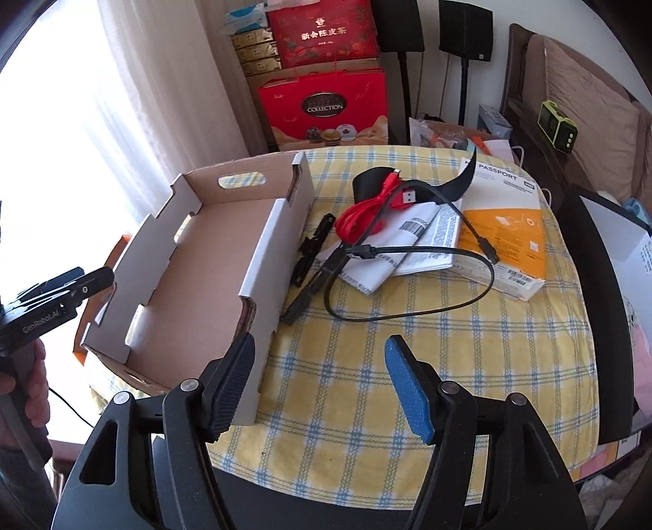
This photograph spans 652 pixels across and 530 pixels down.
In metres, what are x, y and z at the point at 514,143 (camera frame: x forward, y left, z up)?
(0.553, -0.636, 0.417)

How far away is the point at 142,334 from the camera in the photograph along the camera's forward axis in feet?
0.723

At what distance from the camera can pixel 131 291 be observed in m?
0.220

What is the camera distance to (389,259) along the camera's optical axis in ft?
0.632

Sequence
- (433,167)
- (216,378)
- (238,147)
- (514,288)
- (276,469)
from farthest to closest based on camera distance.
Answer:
(238,147) → (433,167) → (514,288) → (276,469) → (216,378)

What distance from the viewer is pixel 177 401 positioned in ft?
0.201

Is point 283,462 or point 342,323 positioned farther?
point 342,323

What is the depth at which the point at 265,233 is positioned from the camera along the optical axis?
0.181 meters

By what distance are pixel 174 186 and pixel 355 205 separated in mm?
234

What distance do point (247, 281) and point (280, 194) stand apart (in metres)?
0.164

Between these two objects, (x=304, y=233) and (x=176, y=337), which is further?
(x=304, y=233)

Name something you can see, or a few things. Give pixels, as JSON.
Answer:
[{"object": "black cable", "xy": [493, 277]}, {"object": "red cable", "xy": [363, 212]}]

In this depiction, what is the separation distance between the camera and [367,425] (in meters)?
0.148

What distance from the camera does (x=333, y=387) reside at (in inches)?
6.62

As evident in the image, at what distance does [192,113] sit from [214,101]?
69 mm

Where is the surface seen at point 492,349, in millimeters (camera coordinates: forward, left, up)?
(158, -137, -62)

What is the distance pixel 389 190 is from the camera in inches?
8.71

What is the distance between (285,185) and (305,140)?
464mm
